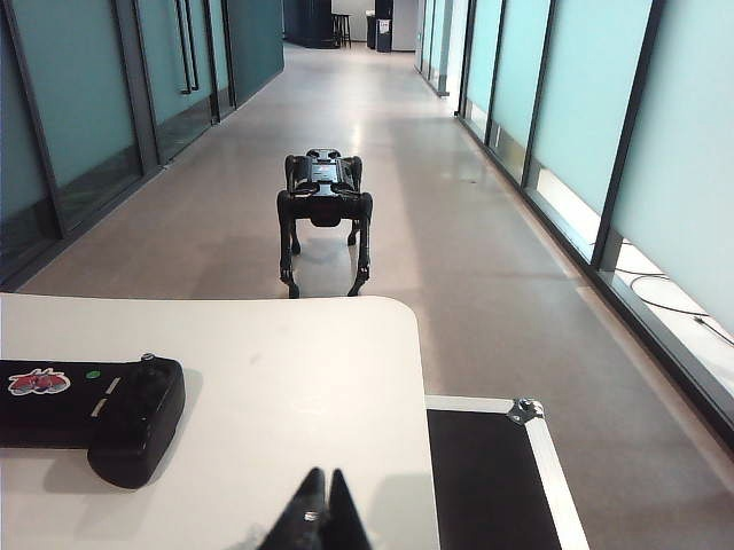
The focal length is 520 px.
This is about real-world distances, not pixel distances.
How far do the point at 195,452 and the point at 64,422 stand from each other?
0.310 feet

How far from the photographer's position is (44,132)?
2.113 metres

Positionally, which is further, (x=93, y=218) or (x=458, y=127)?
(x=458, y=127)

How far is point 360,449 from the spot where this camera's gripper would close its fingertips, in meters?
0.319

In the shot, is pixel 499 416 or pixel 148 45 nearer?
pixel 499 416

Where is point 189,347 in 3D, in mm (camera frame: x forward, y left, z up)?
(506, 178, -72)

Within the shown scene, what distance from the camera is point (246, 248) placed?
237.0 cm

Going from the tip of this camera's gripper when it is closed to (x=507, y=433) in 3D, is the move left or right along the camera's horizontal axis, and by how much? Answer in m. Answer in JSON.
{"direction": "right", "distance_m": 0.182}

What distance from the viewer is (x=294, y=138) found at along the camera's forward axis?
13.804 ft

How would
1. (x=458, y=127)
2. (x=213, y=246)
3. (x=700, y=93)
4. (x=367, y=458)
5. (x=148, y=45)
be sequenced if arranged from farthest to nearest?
(x=458, y=127)
(x=148, y=45)
(x=213, y=246)
(x=700, y=93)
(x=367, y=458)

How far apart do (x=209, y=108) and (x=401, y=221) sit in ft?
8.021

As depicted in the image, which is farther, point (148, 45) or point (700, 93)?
point (148, 45)

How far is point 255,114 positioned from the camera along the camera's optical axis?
4.982m

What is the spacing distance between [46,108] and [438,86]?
14.241 ft

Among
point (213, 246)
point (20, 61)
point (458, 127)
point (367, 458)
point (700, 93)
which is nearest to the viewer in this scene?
point (367, 458)

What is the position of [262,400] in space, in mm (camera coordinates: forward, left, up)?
(442, 94, -108)

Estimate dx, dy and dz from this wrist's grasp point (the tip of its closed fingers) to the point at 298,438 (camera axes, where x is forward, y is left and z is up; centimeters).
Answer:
(31.0, 4.9, -9.1)

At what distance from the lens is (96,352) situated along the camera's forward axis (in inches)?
19.46

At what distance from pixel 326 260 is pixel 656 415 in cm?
136.2

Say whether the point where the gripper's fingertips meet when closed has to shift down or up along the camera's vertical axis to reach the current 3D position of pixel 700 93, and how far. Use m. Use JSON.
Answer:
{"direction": "up", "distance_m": 0.559}

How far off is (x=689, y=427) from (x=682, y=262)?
1.628ft

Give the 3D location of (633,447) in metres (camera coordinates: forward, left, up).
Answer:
(1.361, -0.675, -0.452)

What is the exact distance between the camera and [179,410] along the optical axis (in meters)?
0.415

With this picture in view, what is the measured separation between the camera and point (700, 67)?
4.966 ft

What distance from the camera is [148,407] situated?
0.378m

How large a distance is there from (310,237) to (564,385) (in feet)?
4.482

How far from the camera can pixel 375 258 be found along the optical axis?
7.593 ft
